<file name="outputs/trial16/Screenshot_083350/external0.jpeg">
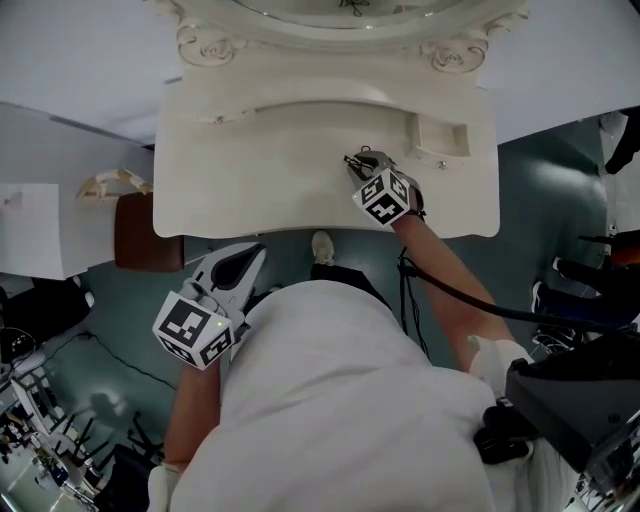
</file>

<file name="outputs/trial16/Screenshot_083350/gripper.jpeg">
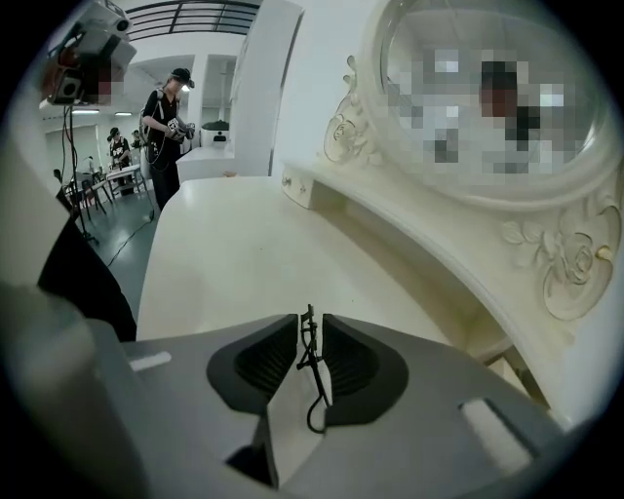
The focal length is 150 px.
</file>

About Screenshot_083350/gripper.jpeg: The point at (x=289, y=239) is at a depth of 247mm.
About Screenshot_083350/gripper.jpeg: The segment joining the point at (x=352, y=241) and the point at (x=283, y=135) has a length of 821mm.
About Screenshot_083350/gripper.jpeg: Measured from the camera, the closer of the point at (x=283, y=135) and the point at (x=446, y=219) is the point at (x=446, y=219).
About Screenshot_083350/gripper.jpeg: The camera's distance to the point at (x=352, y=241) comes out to 281mm.
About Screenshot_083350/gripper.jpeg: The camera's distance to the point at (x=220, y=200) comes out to 312mm.
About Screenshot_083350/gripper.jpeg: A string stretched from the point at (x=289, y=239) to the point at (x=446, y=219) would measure 264mm.
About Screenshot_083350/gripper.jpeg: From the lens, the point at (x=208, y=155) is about 783mm away.
